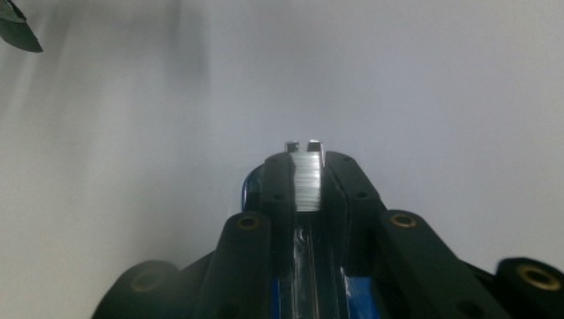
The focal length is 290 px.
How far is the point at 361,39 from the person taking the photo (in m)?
0.201

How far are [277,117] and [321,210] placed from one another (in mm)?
90

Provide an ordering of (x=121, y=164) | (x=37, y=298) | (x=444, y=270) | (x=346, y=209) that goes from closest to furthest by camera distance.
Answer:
(x=444, y=270), (x=346, y=209), (x=37, y=298), (x=121, y=164)

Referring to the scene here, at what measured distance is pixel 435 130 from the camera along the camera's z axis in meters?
0.165

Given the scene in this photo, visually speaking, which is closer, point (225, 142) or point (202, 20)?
point (225, 142)

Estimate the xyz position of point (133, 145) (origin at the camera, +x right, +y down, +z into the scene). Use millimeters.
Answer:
(-84, -8, 164)

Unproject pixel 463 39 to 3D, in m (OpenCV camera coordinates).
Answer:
(0.126, -0.083, 0.199)

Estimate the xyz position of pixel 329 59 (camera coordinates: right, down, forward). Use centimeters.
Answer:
(3.2, -6.7, 19.3)

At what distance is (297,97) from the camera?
178mm

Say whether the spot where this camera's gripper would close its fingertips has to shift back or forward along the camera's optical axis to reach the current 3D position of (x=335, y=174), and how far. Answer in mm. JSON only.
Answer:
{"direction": "back", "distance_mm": 25}

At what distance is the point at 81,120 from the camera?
17.2 centimetres

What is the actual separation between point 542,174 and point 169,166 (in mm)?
199

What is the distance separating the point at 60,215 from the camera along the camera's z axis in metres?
0.146

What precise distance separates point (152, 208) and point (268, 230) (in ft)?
0.334

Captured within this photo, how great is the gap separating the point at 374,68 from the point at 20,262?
21.9cm

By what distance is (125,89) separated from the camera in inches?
7.20

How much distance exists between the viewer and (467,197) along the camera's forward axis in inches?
5.78

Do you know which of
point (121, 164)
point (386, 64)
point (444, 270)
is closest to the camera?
point (444, 270)

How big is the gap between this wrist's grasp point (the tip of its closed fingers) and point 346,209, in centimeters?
3.9

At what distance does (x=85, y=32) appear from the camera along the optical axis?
207 millimetres

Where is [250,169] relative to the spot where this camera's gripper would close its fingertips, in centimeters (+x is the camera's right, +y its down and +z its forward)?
(-2.5, -0.1, 4.4)

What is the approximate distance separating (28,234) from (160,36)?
144 mm

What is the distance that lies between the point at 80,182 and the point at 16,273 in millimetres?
48

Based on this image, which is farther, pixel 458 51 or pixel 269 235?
pixel 458 51

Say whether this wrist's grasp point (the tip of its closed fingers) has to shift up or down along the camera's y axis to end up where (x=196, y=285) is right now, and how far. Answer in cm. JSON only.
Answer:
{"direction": "down", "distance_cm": 2.0}

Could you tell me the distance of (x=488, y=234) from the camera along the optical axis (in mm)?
138

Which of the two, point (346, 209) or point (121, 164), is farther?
point (121, 164)
